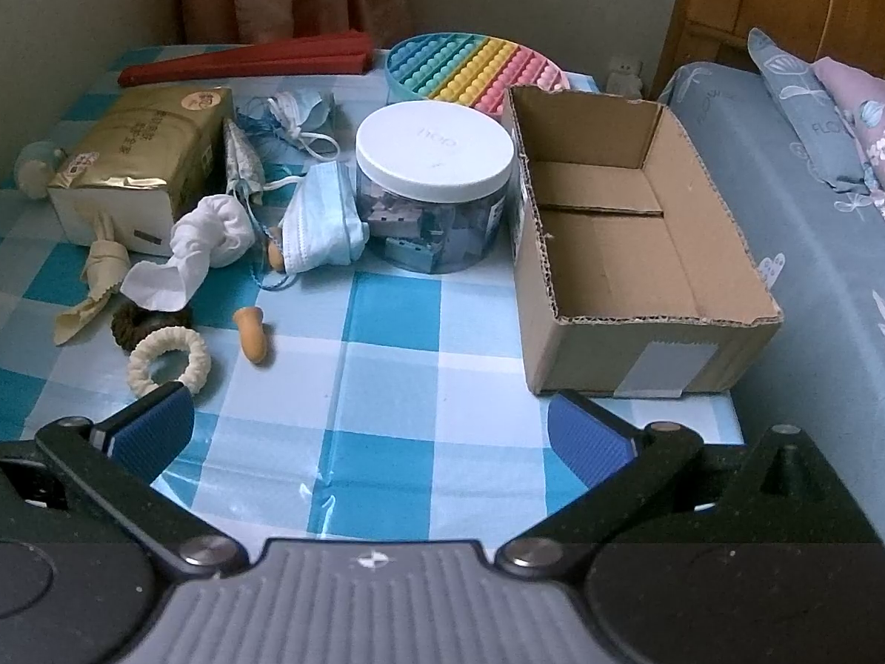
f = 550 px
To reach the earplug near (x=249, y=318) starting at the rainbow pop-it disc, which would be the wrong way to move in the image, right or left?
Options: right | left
right
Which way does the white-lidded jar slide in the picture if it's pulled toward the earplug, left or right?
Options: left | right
left
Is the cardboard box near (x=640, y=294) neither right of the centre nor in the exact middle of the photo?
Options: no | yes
no
